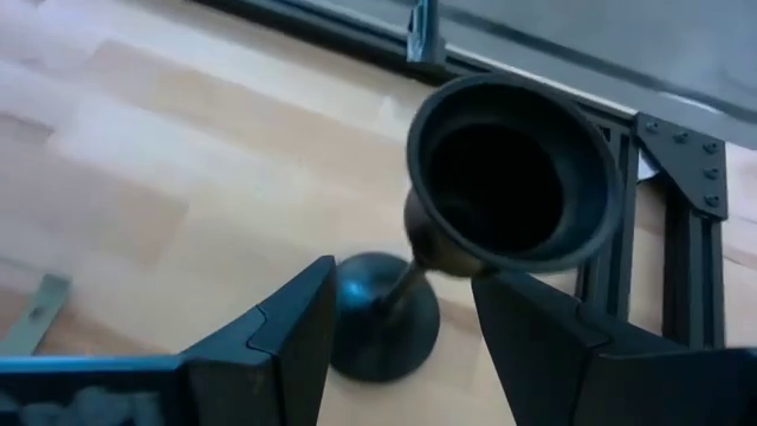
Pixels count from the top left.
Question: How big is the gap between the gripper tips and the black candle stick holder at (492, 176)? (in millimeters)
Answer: 44

